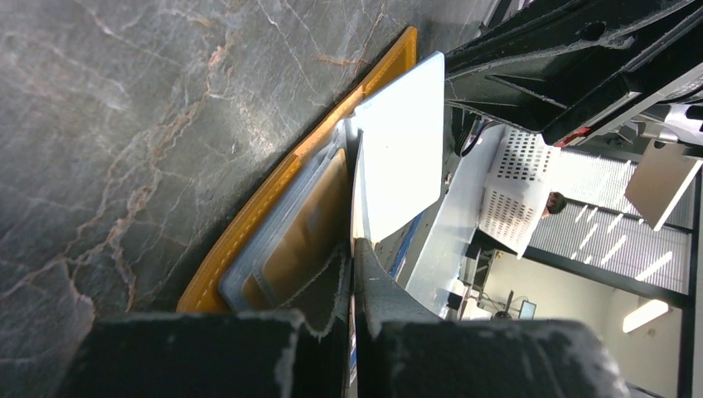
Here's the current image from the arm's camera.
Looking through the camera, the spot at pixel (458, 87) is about 0.187 m away.
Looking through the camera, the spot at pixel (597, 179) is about 4.271 m away.
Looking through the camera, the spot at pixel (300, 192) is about 0.116 m away.
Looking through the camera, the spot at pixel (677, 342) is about 3.052 m away.
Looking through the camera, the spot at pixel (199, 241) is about 0.092 m away.
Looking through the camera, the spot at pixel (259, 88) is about 0.096 m away.
